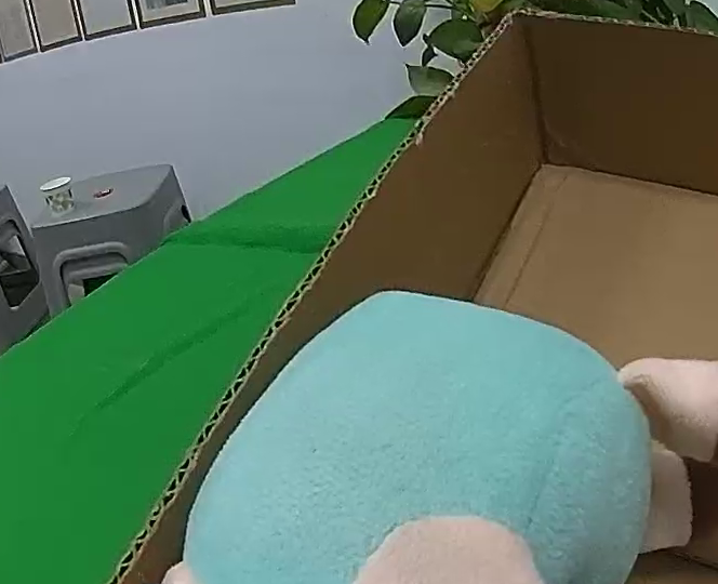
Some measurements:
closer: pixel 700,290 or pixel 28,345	pixel 700,290
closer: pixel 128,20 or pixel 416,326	pixel 416,326
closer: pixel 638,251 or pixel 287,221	pixel 638,251
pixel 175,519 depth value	154 millimetres
